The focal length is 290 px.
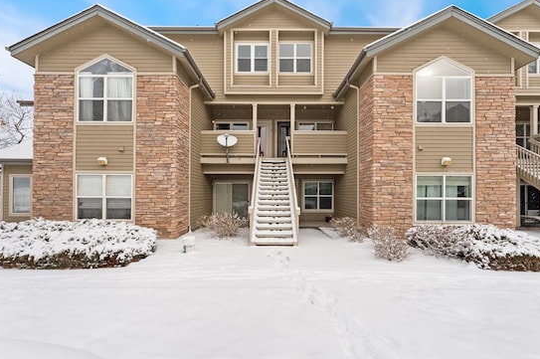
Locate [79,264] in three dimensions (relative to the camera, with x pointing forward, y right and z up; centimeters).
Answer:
(665, -445, -198)

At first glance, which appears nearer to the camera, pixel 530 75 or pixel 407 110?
pixel 407 110

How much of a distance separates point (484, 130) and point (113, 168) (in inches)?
503

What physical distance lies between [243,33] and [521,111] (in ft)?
48.5

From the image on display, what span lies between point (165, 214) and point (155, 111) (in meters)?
3.54

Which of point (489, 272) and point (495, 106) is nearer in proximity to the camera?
point (489, 272)

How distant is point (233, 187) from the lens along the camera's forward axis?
1493cm

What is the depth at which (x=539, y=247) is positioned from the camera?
256 inches

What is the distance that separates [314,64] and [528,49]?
7.92 meters

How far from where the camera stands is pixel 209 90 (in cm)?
1326

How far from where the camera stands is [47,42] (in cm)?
982

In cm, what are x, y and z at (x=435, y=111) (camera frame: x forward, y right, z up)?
(984, 570, 232)

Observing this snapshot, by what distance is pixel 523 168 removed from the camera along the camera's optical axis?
1118cm

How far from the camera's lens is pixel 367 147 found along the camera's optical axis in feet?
33.8

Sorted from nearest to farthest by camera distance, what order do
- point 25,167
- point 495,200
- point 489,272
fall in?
point 489,272, point 495,200, point 25,167

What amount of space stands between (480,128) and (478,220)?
10.2 feet

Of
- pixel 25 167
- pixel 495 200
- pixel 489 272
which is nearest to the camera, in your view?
pixel 489 272

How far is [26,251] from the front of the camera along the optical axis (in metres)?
6.67

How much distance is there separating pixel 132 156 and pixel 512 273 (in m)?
11.1

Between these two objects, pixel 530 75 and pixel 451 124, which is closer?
pixel 451 124

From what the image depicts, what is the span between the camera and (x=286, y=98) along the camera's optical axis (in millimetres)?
14021

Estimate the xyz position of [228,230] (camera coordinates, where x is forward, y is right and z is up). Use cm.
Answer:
(999, -146, -180)

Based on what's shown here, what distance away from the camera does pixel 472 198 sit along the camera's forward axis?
379 inches
